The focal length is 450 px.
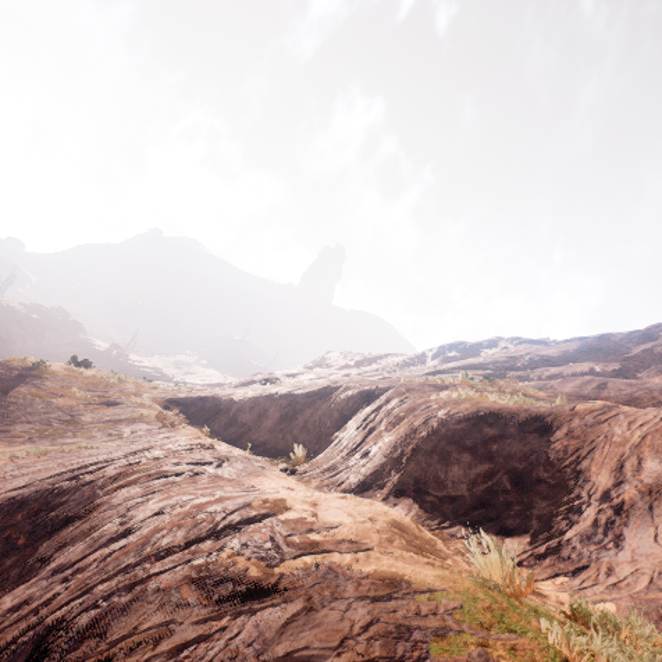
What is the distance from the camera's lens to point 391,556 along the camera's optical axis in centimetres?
303

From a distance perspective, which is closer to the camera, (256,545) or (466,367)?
(256,545)

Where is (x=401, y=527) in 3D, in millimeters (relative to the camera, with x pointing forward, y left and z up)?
(3769, -579, -1661)

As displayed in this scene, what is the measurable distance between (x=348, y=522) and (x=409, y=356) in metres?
45.1

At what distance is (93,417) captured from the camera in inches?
574

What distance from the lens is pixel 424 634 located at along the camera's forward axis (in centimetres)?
229

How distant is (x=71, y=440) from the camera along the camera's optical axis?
12561 millimetres

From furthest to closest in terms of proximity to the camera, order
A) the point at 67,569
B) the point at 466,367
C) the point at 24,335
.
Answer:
the point at 24,335
the point at 466,367
the point at 67,569

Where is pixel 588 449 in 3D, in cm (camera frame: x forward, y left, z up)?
(706, -395, -185)

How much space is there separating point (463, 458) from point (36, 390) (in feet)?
49.4

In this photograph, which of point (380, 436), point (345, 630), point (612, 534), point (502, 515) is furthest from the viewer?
point (380, 436)

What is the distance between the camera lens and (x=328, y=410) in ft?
48.2

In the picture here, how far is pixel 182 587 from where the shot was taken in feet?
8.86

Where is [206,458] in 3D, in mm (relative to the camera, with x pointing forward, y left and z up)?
(5717, 1630, -1672)

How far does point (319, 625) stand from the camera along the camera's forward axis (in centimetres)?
233

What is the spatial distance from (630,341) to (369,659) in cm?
3298

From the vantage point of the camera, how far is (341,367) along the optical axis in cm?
5313

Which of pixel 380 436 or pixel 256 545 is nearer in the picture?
pixel 256 545

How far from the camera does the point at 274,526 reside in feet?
10.6

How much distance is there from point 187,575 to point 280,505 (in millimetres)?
987

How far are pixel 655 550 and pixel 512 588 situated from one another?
10.4 ft

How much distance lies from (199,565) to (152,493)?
202 cm

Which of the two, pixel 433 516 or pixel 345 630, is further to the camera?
pixel 433 516
